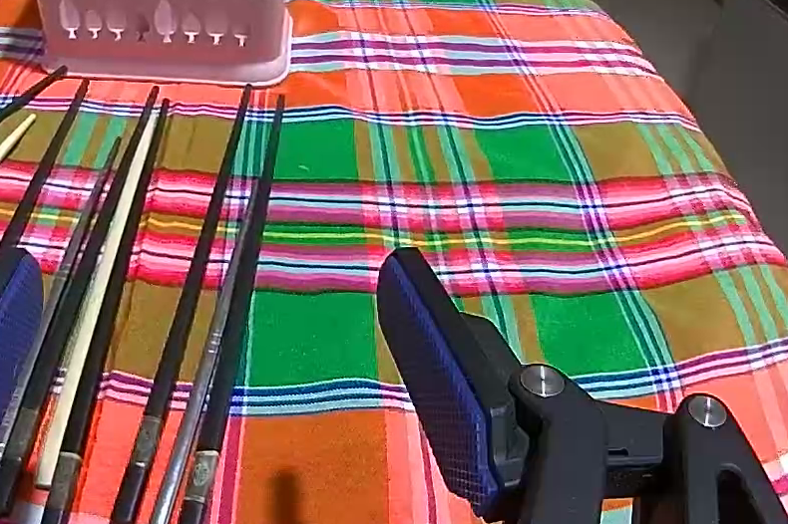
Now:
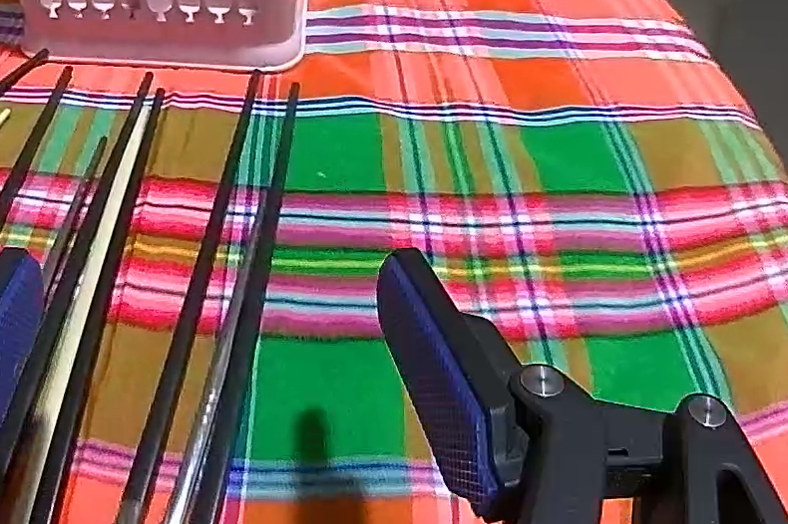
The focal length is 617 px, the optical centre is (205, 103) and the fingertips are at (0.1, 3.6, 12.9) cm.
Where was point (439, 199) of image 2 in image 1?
[404, 186]
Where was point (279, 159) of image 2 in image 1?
[268, 156]
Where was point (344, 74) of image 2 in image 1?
[324, 88]
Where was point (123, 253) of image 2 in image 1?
[138, 228]
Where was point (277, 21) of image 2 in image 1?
[267, 43]
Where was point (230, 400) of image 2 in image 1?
[231, 341]
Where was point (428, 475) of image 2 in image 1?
[397, 396]
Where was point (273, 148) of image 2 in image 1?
[263, 147]
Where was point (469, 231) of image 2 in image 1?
[429, 211]
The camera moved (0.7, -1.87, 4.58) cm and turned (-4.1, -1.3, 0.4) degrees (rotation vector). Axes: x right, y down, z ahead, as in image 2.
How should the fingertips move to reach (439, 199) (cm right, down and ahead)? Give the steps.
In image 1: (404, 186)
Lens distortion: small
With the camera's turn undone = (404, 186) rotated by (4.1, 1.3, -0.4) degrees = (419, 140)
Parallax in y = 140 - 199 = -59 px
Pixels from centre = 140 - 103 = 37 px
Depth = (focal length · move down - pixels from centre · move ahead) / parallax = (617 · (-1.87) - 37 · 4.58) / (-59) = (-1153.79 - 169.46) / (-59) = -1323.25 / (-59) = 22.4 cm
Right of the camera ≈ 9.0 cm
Down from the camera ≈ 3.7 cm
From the fingertips = (right, down, depth) - fingertips = (9.0, 3.7, 22.4) - (0.1, 3.6, 12.9) = (8.9, 0.1, 9.5) cm
Would closing now pinch that exact spot? no
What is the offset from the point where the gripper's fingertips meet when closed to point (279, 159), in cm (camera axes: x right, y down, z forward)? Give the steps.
In image 1: (268, 156)
Lens distortion: small
With the camera's turn undone = (268, 156) rotated by (4.1, 1.3, -0.4) degrees = (282, 111)
Parallax in y = 111 - 159 = -48 px
Pixels from centre = 111 - 103 = 8 px
Depth = (focal length · move down - pixels from centre · move ahead) / parallax = (617 · (-1.87) - 8 · 4.58) / (-48) = (-1153.79 - 36.64) / (-48) = -1190.43 / (-48) = 24.8 cm
Right of the camera = (x - centre x) · depth / focal length = (279 - 205) · 24.8 / 617 = 3.0 cm
Down from the camera = (y - centre y) · depth / focal length = (159 - 103) · 24.8 / 617 = 2.3 cm
From the fingertips = (right, down, depth) - fingertips = (3.0, 2.3, 24.8) - (0.1, 3.6, 12.9) = (2.9, -1.3, 11.9) cm
Would closing now pinch that exact spot? no
